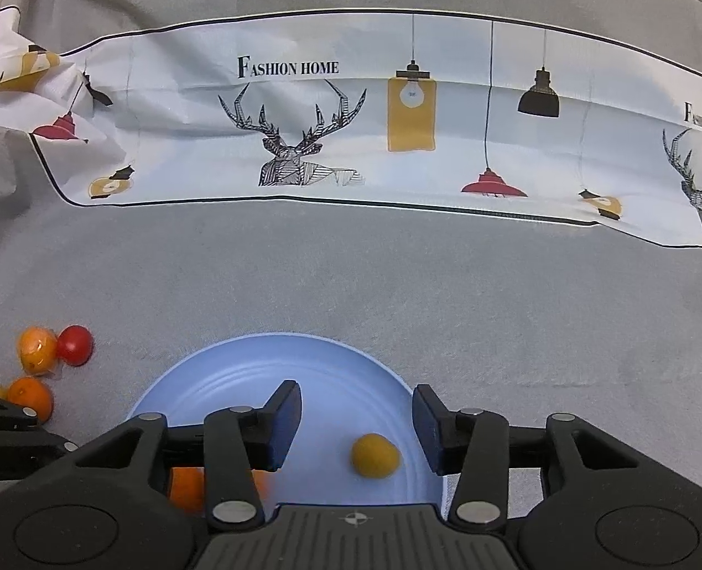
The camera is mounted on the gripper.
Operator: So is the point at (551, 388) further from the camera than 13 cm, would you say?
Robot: Yes.
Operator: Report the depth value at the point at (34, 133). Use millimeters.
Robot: It's about 354 mm away.
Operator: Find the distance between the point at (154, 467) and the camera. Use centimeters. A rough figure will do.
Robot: About 7 cm.
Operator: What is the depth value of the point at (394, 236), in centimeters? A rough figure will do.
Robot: Somewhere near 40 cm.
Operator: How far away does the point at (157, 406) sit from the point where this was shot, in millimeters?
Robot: 250 mm, roughly.
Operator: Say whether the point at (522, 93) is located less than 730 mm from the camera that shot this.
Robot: Yes.
